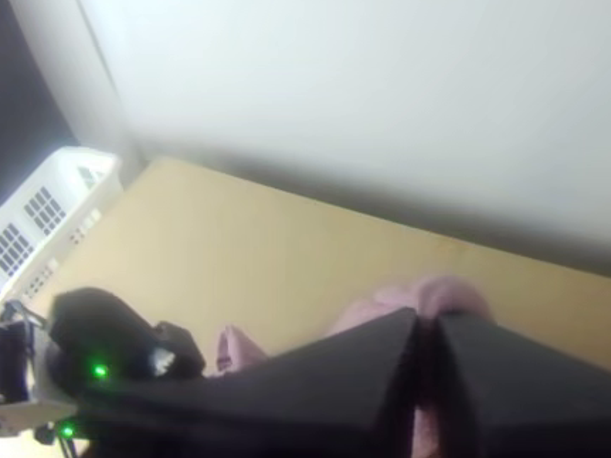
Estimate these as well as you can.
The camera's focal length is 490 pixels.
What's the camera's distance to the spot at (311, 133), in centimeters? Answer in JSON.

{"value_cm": 80.1}

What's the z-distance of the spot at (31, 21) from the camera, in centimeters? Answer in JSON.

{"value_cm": 128.3}

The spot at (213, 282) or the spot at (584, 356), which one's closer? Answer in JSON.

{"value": "spot at (584, 356)"}

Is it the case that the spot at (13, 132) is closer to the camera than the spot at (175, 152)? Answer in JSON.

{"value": false}

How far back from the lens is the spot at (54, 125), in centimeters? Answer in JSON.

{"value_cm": 164.1}

